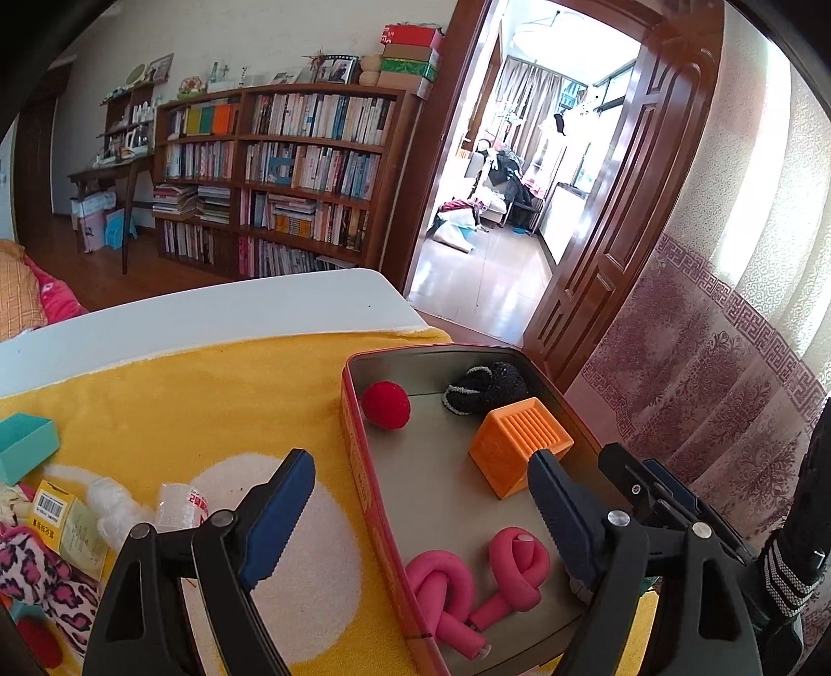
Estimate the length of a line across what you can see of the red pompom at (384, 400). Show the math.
True size ≈ 4.2 cm
Edges: (380, 381), (391, 430)
Apparent size = √((391 − 380)² + (430 − 381)²) = 50 px
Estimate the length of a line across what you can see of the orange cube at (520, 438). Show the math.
True size ≈ 7.5 cm
Edges: (481, 472), (550, 413)
Apparent size = √((550 − 481)² + (472 − 413)²) = 91 px
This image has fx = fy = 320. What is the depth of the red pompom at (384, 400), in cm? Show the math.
Depth = focal length × true size ÷ apparent size = 320 × 4.2 ÷ 50 = 26.9 cm
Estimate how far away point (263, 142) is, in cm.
114.1
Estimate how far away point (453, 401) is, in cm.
30.4
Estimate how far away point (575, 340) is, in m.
1.133
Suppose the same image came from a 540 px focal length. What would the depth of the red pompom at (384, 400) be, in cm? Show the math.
Depth = focal length × true size ÷ apparent size = 540 × 4.2 ÷ 50 = 45.4 cm
